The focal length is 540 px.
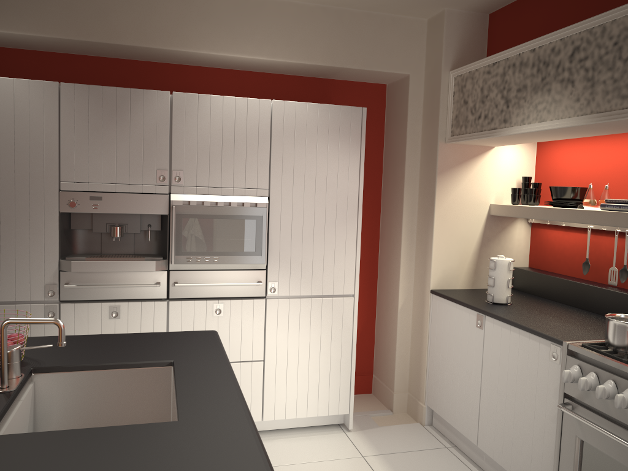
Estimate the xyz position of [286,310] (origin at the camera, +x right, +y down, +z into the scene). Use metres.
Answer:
(-0.18, 0.52, 3.64)

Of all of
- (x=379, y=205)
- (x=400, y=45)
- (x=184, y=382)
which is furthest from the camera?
(x=379, y=205)

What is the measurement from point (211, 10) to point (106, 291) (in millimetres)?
1954

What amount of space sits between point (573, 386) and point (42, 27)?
11.9ft

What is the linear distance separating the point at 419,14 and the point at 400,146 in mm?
958

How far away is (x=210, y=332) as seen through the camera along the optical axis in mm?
2506

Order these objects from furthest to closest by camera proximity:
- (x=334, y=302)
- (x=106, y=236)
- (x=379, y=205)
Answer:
1. (x=379, y=205)
2. (x=334, y=302)
3. (x=106, y=236)

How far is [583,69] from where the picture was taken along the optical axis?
266cm

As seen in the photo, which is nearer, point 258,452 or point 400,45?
point 258,452

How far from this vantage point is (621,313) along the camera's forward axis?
3168 mm

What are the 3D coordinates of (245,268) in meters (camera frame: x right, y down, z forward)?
(-0.45, 0.24, 3.53)

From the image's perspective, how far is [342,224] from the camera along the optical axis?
145 inches

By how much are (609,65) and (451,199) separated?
1580 millimetres

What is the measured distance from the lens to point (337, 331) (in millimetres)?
3751

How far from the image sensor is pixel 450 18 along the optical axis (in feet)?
12.5

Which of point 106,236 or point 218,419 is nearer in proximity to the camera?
point 218,419

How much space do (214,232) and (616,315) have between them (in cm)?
228

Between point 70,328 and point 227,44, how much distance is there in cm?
209

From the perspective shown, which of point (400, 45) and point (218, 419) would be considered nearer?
point (218, 419)

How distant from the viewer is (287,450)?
11.7ft

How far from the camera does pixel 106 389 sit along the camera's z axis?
203 centimetres

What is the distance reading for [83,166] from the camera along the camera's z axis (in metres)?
3.21

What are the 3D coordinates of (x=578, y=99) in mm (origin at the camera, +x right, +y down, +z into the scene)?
(1306, -658, 2684)
